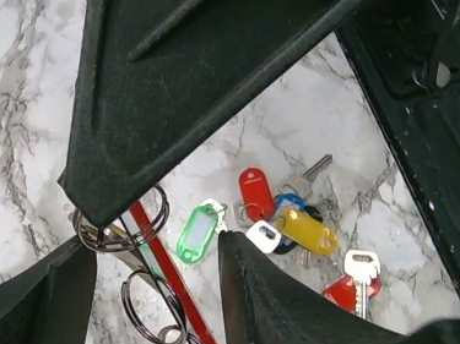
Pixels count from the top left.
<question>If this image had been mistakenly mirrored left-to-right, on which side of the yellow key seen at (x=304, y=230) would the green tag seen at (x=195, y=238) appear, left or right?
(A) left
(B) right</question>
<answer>B</answer>
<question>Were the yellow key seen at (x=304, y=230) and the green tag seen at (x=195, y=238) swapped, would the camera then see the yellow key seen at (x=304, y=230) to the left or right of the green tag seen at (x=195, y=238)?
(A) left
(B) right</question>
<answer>A</answer>
